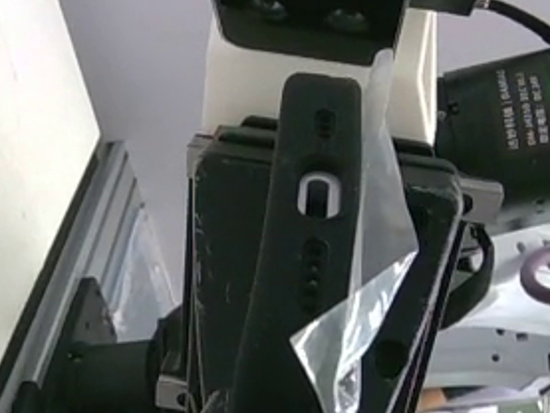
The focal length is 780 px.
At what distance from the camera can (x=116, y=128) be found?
778 millimetres

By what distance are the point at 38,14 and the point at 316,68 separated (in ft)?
1.57

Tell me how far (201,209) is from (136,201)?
0.63m

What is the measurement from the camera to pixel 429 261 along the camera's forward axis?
0.600 feet

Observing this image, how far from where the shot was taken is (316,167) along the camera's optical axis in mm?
106

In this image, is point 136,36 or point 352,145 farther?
point 136,36

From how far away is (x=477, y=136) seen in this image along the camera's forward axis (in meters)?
0.26

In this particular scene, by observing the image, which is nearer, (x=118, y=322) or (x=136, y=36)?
(x=118, y=322)

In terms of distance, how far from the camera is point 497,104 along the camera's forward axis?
26.7 cm

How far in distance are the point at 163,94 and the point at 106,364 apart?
0.31m

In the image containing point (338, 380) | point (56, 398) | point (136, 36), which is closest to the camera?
point (338, 380)

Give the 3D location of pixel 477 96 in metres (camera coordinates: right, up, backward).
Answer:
(0.069, 0.037, -0.269)

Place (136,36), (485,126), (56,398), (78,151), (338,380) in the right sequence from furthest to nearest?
(136,36) > (78,151) > (56,398) > (485,126) > (338,380)

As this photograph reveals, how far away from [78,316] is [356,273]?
0.50m

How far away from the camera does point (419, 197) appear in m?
0.18

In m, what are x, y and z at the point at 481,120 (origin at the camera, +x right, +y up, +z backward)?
(0.069, 0.028, -0.265)

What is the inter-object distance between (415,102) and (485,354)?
1.113 feet

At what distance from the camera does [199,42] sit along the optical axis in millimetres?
736

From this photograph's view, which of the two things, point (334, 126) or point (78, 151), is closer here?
point (334, 126)

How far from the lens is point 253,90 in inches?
7.54

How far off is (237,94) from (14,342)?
0.35 meters

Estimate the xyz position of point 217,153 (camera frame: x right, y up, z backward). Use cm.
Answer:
(-1.3, 1.2, -18.3)

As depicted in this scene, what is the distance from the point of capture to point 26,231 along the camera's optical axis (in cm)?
53.4
